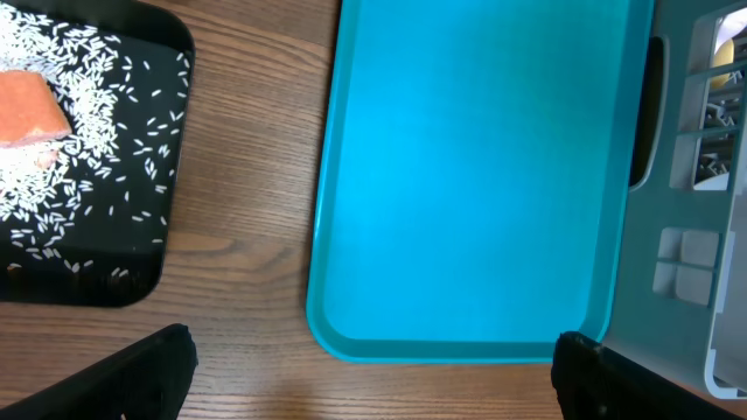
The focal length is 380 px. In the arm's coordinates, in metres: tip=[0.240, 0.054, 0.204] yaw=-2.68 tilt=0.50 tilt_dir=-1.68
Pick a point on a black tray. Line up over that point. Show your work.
Black tray: pixel (107, 239)
Going straight down, the gripper lands at: (296, 242)
Gap right in the picture ≈ -0.129 m
Gap up in the picture ≈ 0.006 m
Picture right, in the arm's axes = (cos(yaw), sin(yaw)) = (cos(-2.68), sin(-2.68)) = (-0.895, -0.445)
Picture up, in the arm's axes = (-sin(yaw), cos(yaw)) = (0.445, -0.895)
Move = gap right × picture right + gap up × picture up = -0.129 × (-0.895, -0.445) + 0.006 × (0.445, -0.895) = (0.118, 0.052) m
Goal = tip + move = (0.240, 0.054) + (0.118, 0.052) = (0.358, 0.106) m
Length of the move = √(0.118² + 0.052²) = 0.129 m
Already lined up (within 0.02 m)? 0.129 ≥ 0.02, so no
